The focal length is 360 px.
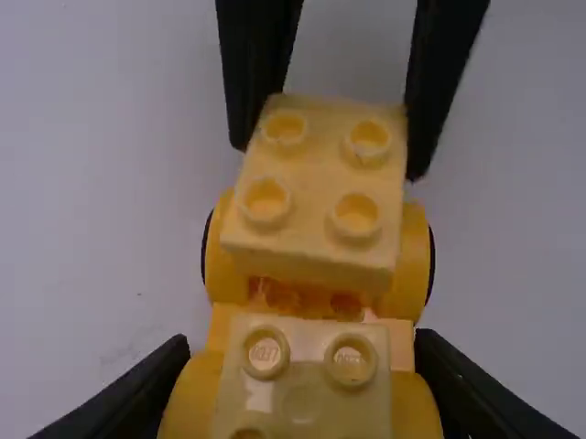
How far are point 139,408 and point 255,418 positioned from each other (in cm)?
2.2

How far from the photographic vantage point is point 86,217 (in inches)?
5.05

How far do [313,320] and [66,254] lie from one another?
0.096 m

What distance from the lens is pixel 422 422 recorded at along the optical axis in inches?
2.75

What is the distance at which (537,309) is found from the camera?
0.375 ft

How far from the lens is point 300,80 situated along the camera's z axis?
16.6 cm

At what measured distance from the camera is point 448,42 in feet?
0.202

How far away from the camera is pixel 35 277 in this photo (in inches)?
4.60

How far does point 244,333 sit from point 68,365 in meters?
0.069

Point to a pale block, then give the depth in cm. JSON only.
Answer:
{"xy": [311, 192], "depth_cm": 6.7}

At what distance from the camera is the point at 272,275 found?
7.4cm

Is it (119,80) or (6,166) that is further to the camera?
(119,80)

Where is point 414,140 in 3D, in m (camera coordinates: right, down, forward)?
(0.023, -0.017, 0.072)

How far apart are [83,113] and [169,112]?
0.037m

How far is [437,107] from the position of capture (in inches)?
2.65

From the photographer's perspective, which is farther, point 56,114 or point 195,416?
point 56,114

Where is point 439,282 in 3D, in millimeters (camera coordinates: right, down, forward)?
(46, 20, 118)

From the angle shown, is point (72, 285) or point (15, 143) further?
point (15, 143)
